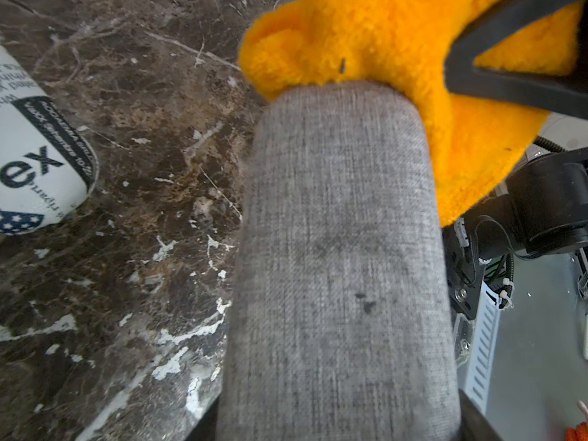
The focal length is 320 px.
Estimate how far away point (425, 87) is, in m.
0.10
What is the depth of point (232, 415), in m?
0.07
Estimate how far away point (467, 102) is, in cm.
13.1
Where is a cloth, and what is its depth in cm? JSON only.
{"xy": [339, 433], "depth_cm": 6.9}
